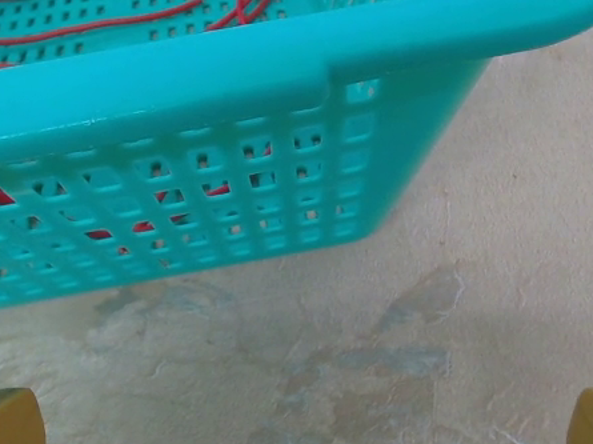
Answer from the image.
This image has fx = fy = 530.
how far the teal basket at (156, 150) from gripper fingers
Measure in mm. approx. 55 millimetres
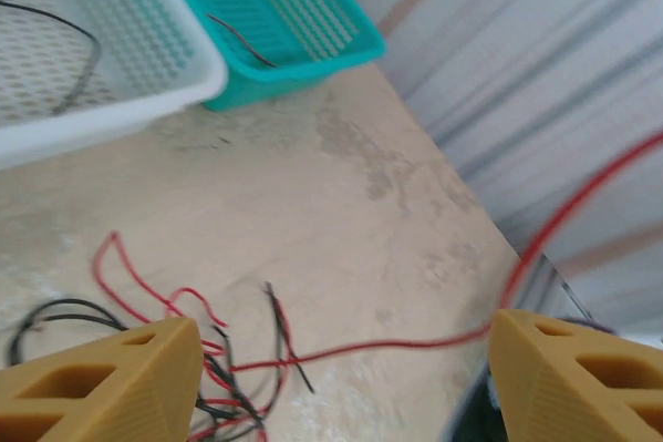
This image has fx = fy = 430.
how far the white basket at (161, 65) from gripper fingers
Measure in mm. approx. 357 millimetres
